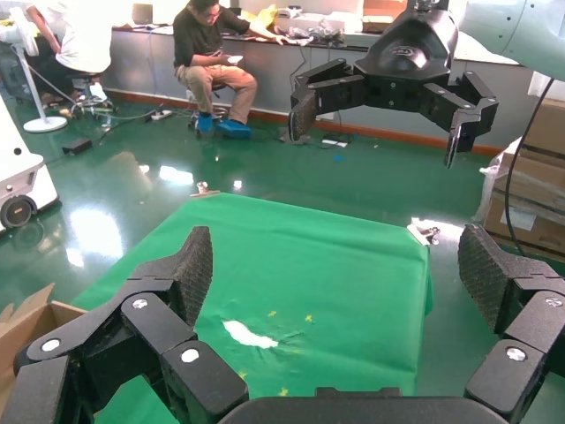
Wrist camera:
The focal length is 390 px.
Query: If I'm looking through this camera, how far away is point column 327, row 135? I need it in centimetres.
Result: 339.3
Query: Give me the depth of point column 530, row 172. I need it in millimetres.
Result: 1695
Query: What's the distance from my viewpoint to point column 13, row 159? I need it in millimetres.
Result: 2243
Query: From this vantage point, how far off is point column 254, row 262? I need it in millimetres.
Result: 773
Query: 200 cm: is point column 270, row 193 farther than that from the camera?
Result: Yes.
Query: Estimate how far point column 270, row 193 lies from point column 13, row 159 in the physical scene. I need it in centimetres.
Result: 146.1
